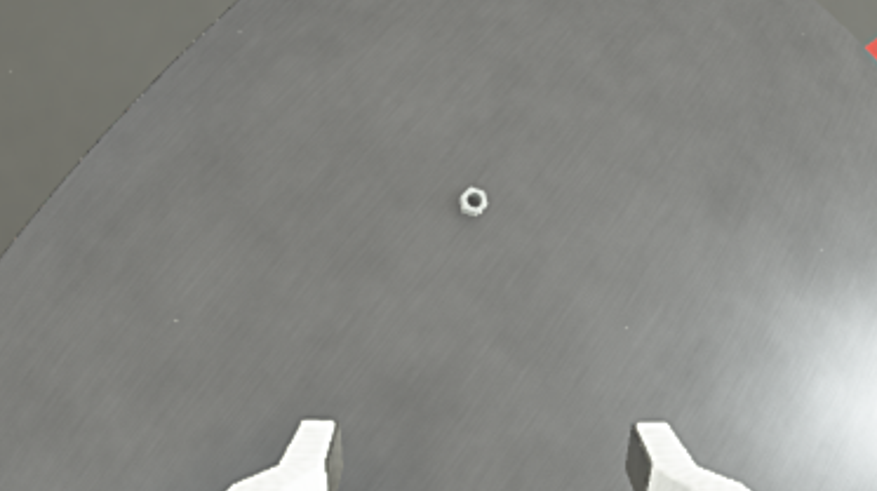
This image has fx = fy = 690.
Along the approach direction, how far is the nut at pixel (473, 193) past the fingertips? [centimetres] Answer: 30.0 cm.
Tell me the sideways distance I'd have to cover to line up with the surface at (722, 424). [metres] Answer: Right: 0.184 m.
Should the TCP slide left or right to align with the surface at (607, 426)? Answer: Right.
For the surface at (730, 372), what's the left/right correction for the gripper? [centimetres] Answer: Right: 19.2 cm.
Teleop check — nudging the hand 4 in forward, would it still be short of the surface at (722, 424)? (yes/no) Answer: Yes.
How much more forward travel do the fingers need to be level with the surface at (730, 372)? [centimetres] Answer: 27.2 cm.
